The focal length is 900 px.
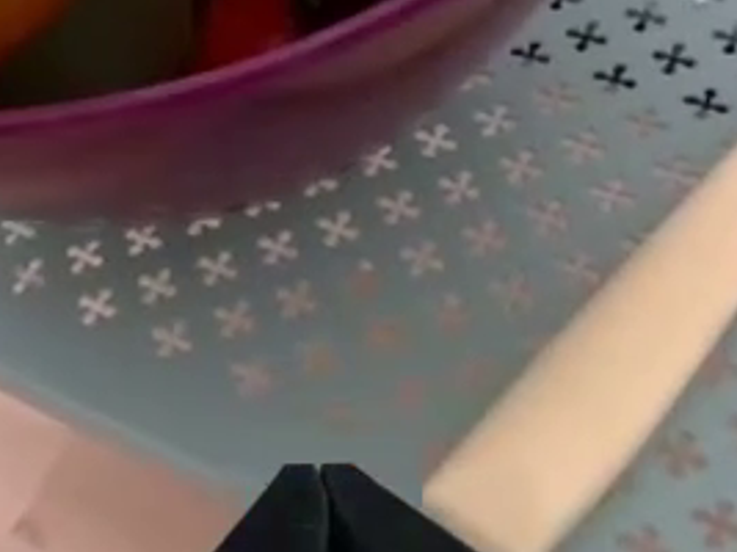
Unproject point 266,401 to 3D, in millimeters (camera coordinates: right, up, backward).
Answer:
(-17, -21, -149)

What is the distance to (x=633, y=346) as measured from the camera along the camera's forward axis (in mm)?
140

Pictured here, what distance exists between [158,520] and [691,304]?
8.05 inches

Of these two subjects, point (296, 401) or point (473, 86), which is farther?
point (473, 86)

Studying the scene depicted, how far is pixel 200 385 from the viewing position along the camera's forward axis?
5.94 inches

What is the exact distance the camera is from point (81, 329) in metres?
0.157

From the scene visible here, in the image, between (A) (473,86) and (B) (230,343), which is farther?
(A) (473,86)

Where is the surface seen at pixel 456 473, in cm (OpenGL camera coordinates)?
(1.2, -2.9, -13.2)

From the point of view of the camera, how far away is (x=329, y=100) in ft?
0.320

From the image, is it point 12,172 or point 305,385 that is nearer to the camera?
point 12,172

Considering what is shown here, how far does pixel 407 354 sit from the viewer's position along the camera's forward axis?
0.151m

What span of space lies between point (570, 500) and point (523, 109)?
7.6 cm

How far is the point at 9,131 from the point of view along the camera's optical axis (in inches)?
3.33

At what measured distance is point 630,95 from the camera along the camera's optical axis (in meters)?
0.173

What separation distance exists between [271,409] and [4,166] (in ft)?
0.229

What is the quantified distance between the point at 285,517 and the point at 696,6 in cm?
13.9

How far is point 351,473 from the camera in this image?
102 millimetres

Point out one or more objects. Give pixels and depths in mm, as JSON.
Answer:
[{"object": "yellow-handled knife", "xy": [666, 316], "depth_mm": 142}]
